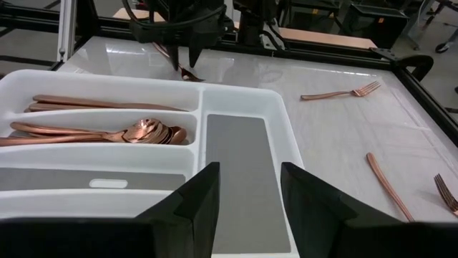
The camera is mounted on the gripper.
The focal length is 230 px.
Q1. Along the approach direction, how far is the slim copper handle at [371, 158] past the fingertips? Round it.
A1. 9 inches.

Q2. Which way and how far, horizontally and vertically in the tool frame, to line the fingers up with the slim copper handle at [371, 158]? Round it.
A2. Right by 8 inches, down by 4 inches.

